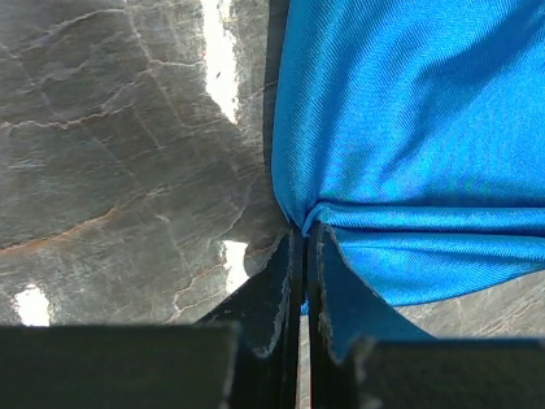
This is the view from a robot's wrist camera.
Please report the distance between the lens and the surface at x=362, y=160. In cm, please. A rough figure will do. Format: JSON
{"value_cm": 14}
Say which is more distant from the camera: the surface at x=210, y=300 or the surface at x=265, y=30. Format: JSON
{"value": "surface at x=210, y=300"}
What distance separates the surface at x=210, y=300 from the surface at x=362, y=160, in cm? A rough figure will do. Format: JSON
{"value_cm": 6}
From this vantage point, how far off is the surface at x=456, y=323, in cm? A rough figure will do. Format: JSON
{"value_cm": 23}
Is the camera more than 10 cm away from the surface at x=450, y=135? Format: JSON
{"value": true}
